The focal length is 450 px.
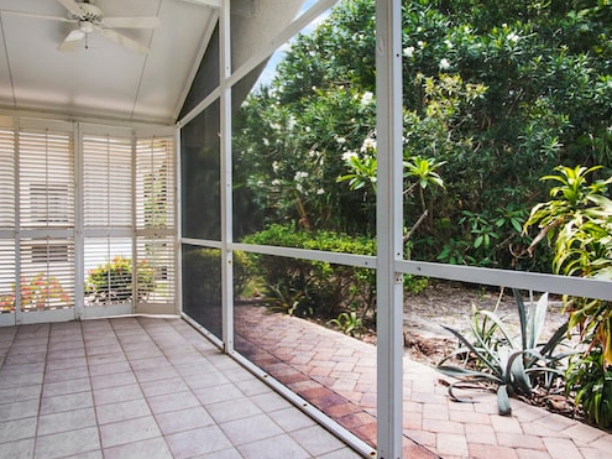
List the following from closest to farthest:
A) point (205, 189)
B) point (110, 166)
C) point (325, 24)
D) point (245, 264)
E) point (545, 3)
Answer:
point (545, 3) < point (325, 24) < point (245, 264) < point (205, 189) < point (110, 166)

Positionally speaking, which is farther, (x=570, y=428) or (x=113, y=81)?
(x=113, y=81)

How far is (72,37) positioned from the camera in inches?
146

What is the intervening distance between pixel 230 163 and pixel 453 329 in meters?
2.43

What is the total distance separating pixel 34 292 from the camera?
16.9 ft

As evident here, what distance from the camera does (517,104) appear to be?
1421 millimetres

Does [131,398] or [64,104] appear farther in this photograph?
[64,104]

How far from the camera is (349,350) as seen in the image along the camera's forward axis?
8.99 feet

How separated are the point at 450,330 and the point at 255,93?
7.42 ft

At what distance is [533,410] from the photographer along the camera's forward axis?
184 cm

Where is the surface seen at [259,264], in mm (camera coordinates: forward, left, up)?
(3436, 348, -260)

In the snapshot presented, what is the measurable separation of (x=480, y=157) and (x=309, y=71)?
1.48 m

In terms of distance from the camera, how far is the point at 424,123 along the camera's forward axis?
1.83 meters

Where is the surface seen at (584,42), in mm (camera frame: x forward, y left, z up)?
(1220, -781, 524)

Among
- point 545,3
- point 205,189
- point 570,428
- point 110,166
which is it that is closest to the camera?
point 545,3

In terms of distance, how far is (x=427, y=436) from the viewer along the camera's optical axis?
2097 millimetres

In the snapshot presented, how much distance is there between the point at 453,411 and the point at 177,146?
443 cm

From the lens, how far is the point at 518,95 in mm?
1414

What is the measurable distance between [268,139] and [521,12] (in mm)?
2077

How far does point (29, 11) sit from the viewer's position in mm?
3965

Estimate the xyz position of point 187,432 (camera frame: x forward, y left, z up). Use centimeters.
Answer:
(247, 63, -108)

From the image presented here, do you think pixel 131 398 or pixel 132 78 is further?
pixel 132 78

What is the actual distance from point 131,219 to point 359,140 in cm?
407
